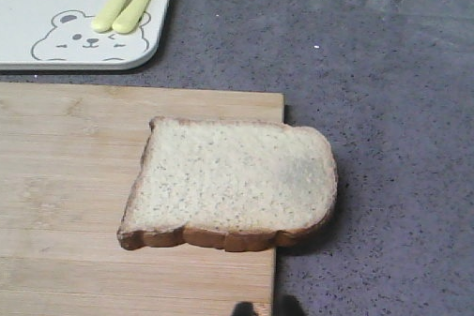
the bread seen at x=233, y=186 width estimate (inches): 5
sensor-to-cutting board seen at x=58, y=298 distance (inches): 11
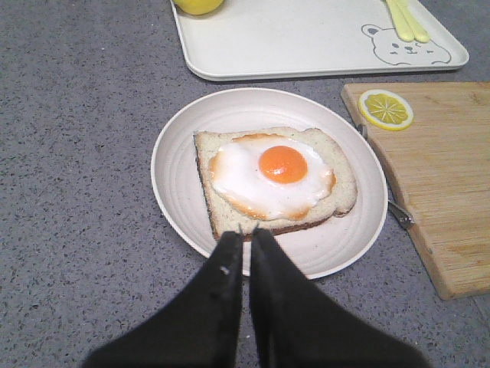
sensor-to-tray seen at x=253, y=38 distance (inches): 19
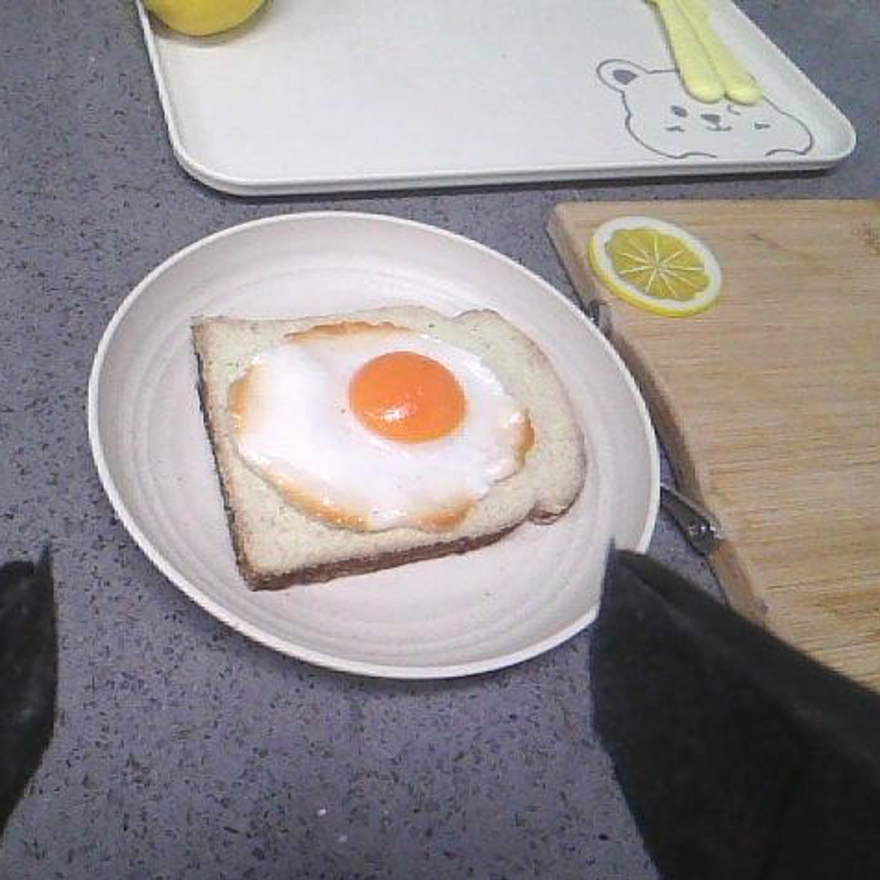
sensor-to-round white plate seen at x=481, y=611 distance (inches): 12
